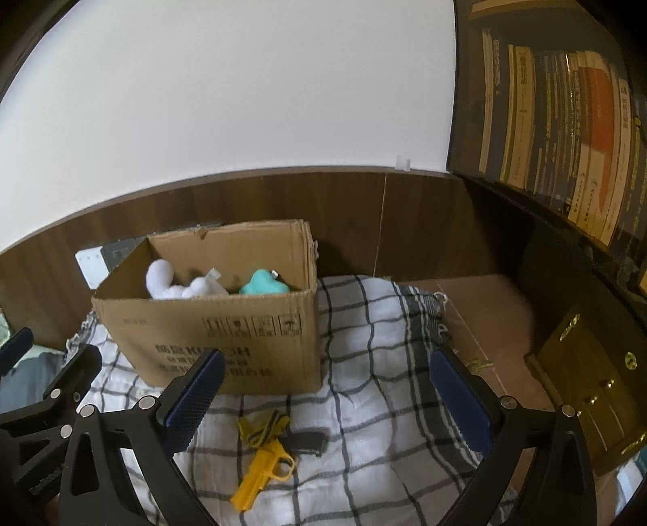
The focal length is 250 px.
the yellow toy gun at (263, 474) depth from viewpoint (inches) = 7
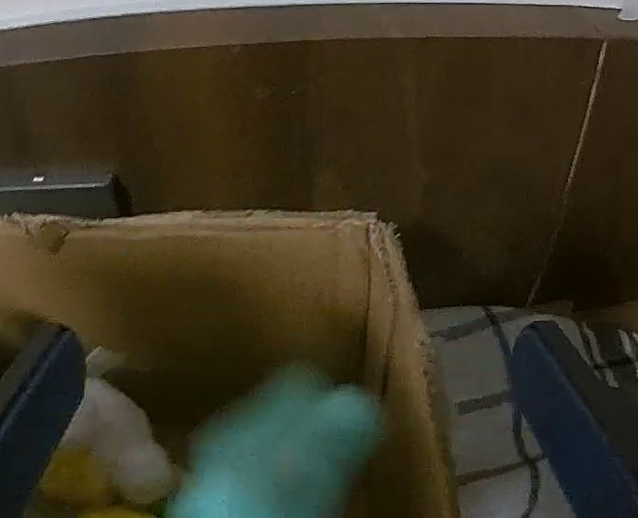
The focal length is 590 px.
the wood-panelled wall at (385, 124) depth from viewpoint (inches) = 11
